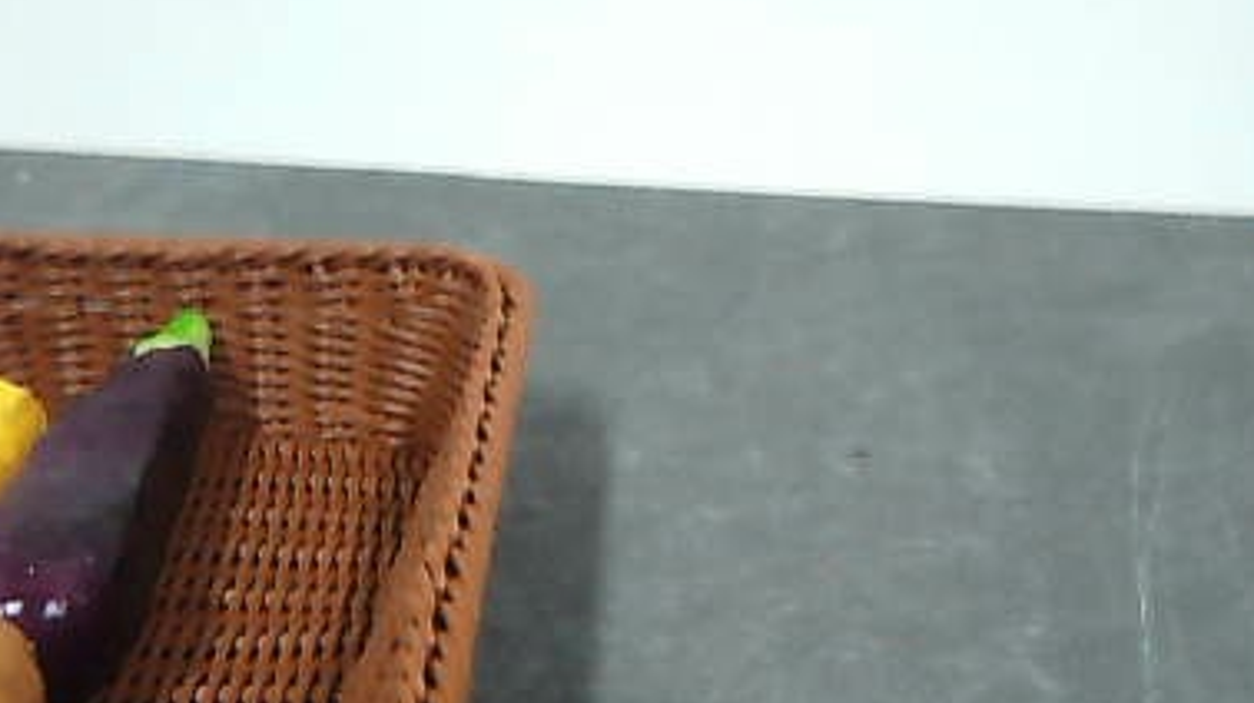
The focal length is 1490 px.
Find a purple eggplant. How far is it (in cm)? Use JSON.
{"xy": [61, 552], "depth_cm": 33.0}
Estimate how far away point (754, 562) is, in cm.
43.6
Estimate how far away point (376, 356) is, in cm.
46.1
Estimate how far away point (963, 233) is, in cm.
69.3
